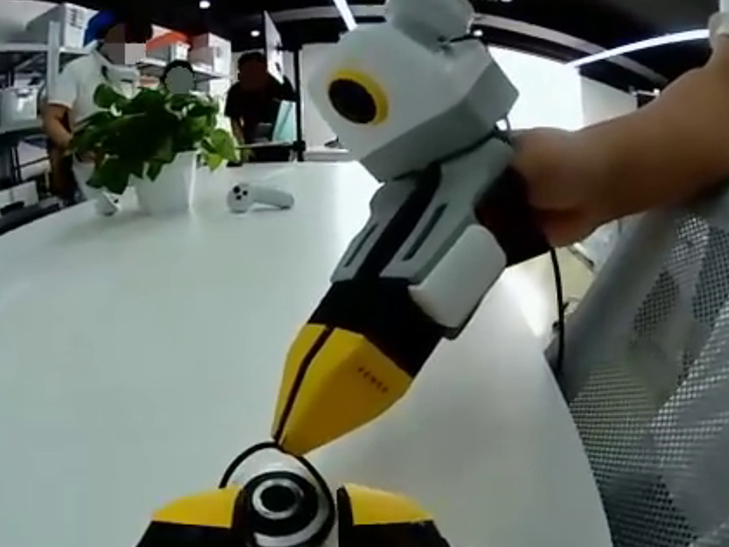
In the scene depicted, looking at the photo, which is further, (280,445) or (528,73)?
(528,73)

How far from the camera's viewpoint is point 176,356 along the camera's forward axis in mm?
224

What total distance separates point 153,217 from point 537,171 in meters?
0.727

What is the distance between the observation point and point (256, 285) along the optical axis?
34.6 cm

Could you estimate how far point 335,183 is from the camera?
1078mm

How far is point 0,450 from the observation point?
11.1 cm

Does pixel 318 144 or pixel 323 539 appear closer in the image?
pixel 323 539

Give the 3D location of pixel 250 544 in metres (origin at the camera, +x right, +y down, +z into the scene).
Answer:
(-0.036, 0.093, 0.096)

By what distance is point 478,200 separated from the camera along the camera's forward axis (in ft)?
0.381

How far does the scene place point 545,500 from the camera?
0.447 ft

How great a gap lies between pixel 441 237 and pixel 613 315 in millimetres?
202

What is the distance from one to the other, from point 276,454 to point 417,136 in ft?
0.511

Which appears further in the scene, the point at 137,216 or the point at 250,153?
the point at 250,153

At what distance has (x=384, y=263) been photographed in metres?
0.138

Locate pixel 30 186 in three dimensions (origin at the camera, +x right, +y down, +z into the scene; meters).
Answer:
(-2.175, -0.702, 1.650)

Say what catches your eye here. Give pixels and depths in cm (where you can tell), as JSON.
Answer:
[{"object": "black rubber ring", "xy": [245, 459]}, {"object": "small metal wheel", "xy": [280, 504], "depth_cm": 11.3}]

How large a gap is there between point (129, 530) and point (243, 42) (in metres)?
6.028

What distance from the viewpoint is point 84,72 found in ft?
3.338
